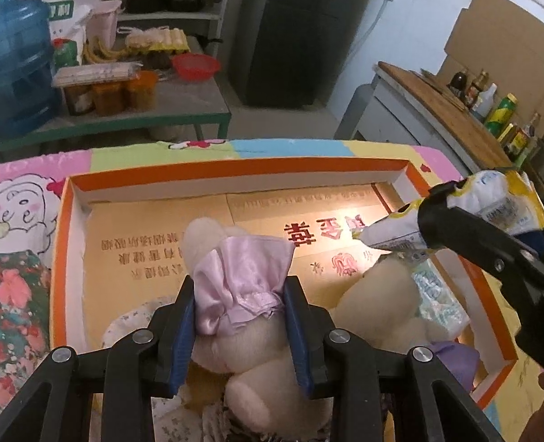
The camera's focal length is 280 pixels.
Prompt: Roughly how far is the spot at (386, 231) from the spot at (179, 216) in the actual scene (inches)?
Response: Best guess: 5.2 in.

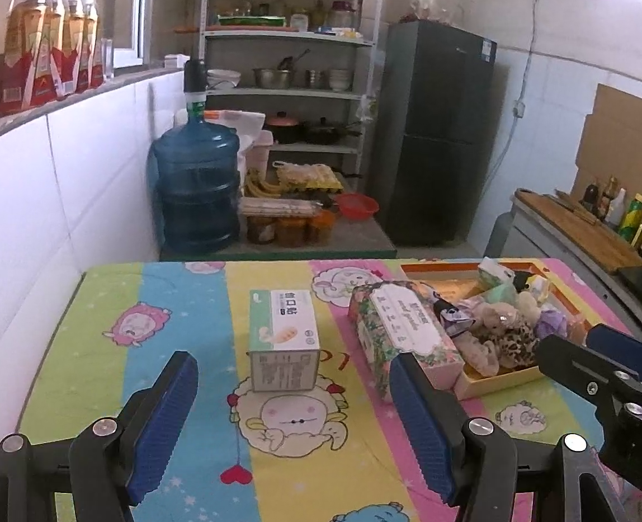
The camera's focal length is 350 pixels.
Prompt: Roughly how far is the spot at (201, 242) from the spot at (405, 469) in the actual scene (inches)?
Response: Best guess: 37.6 in.

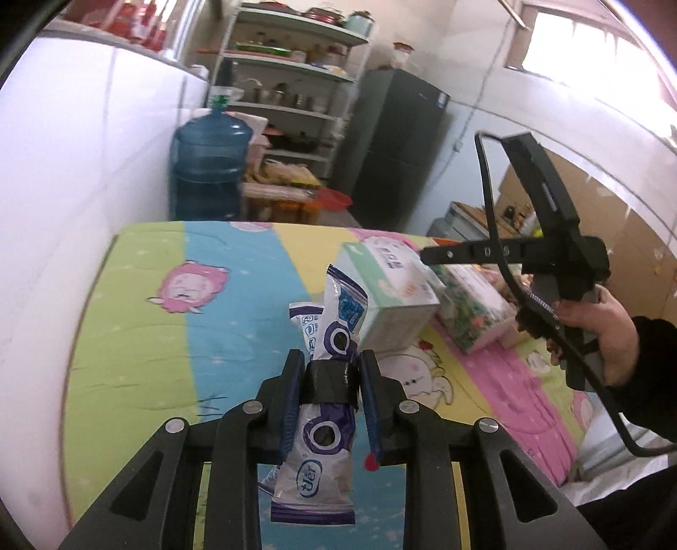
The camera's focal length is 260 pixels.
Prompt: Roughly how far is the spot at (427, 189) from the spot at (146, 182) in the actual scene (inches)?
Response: Best guess: 89.0 in.

